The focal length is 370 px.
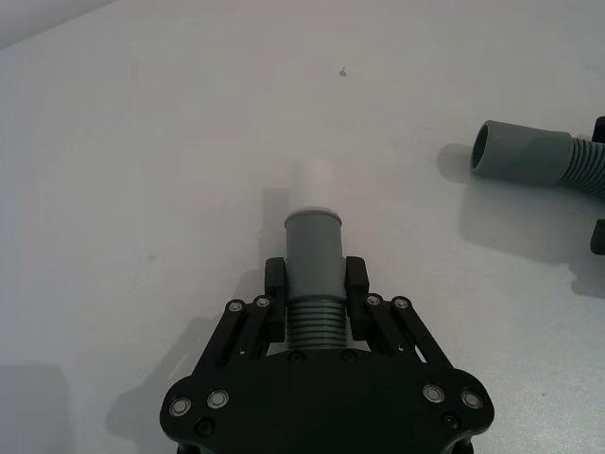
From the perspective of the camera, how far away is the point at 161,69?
235mm

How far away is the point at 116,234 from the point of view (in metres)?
0.181

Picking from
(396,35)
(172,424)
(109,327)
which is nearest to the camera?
(172,424)

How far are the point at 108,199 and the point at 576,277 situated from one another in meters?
0.245

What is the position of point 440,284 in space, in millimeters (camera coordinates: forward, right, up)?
(179, 67, -27)

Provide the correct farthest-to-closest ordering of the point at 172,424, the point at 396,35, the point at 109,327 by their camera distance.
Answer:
1. the point at 396,35
2. the point at 109,327
3. the point at 172,424

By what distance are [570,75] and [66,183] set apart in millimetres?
345

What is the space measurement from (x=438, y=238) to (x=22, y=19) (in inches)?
11.45

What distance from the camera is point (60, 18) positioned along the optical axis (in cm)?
25.0

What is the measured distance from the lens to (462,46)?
0.922 ft

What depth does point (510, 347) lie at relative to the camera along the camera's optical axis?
167 millimetres

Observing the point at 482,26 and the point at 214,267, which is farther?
the point at 482,26

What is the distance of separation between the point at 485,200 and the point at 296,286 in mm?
126

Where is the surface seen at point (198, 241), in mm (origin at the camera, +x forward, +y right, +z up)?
(183, -51, -6)

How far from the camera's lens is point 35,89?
21.7 centimetres

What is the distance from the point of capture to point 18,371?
0.492 ft

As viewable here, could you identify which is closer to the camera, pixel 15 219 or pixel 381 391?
pixel 381 391

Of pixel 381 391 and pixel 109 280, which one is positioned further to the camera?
pixel 109 280

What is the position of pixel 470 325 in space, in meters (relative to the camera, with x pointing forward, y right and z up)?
(0.170, 0.077, -0.045)

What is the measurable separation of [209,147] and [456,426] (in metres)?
0.175

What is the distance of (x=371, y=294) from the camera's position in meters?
0.152

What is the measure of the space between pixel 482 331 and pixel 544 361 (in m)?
0.029

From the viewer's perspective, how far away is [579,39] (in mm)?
303
